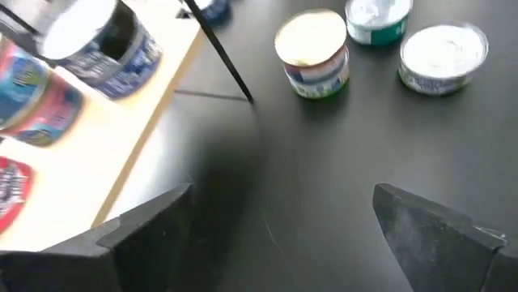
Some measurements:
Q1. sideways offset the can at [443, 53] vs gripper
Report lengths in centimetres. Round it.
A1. Looks like 20 cm to the right.

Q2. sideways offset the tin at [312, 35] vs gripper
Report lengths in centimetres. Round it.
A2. Looks like 5 cm to the right.

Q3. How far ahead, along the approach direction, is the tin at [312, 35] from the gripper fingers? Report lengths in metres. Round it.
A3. Approx. 0.25 m.

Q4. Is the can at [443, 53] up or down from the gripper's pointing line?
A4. Go up.

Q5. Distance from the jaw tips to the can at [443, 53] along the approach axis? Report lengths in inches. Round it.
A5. Something like 9 in.

